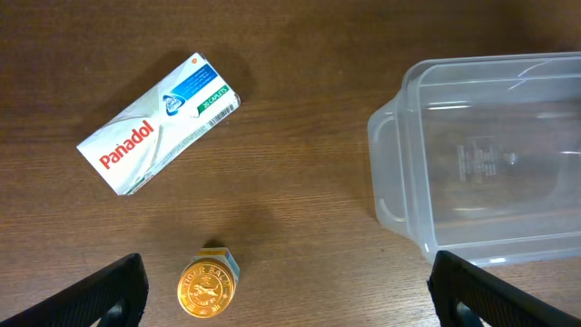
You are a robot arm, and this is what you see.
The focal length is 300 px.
Operator check: the white Panadol box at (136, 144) left or right of TCP? Reply in plain English.
The white Panadol box? left.

How far does the small gold-lidded jar sit to either side of the jaws? Reply in plain English.
Probably 5.6 cm left.

How much further along its pointing direction must the tool tip go to reach the level of the small gold-lidded jar? Reply in plain English.
Around 7.7 cm forward.

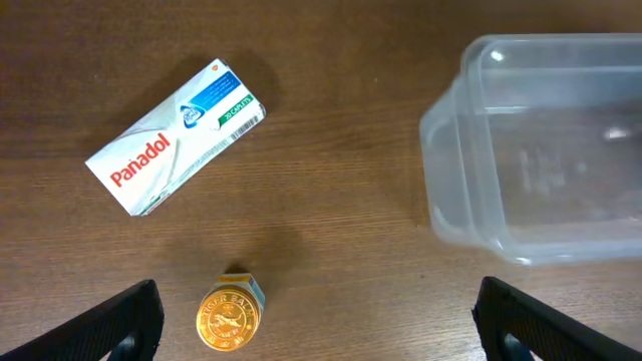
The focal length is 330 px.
Operator check: the white Panadol box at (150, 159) left or right of TCP? Reply in plain English.
The white Panadol box? left.

How far does the small gold-lidded jar sit to either side of the jaws? Reply in plain English.
Probably 5.6 cm left.

How much further along its pointing direction must the tool tip go to reach the level of the white Panadol box? Reply in plain English.
Around 13.9 cm forward.

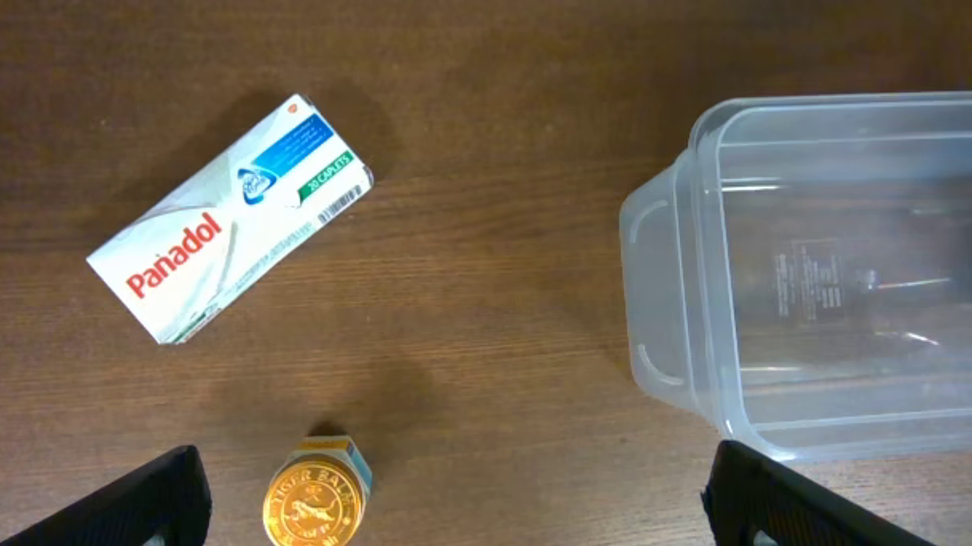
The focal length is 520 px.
Operator check: the white Panadol box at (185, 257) left or right of TCP? Reply in plain English.
The white Panadol box? left.

How far does the small gold-lidded jar sit to either side of the jaws? Reply in plain English.
Probably 5.5 cm left.

How much further along its pointing direction must the tool tip go to reach the level of the white Panadol box? Reply in plain English.
Around 13.8 cm forward.

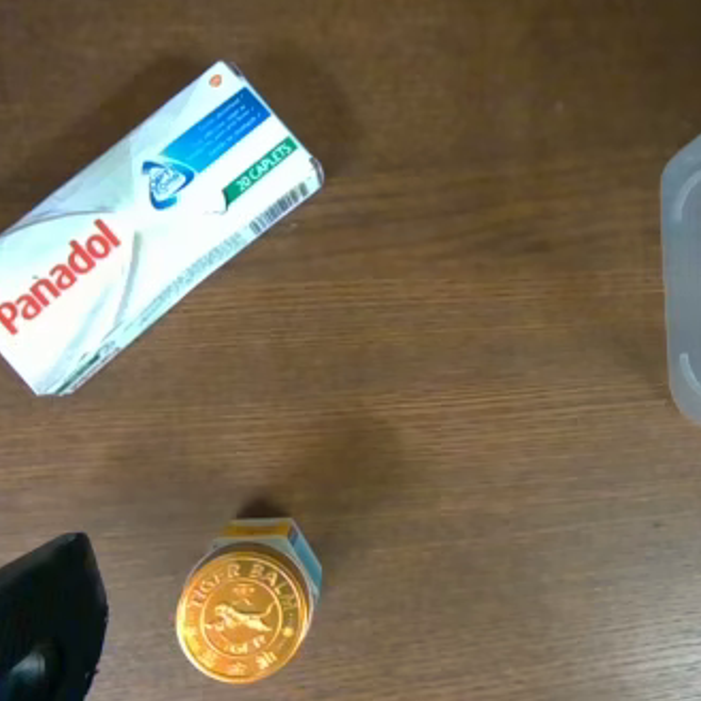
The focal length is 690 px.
Operator check: the small gold-lidded jar left or right of TCP? Reply in plain English.
The small gold-lidded jar? left.

How far does the white Panadol box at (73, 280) sit to either side of the jaws? Reply in plain English.
Probably 12.1 cm left.

How much further along its pointing direction must the tool tip go to reach the level of the white Panadol box? Reply in plain English.
Around 13.9 cm forward.

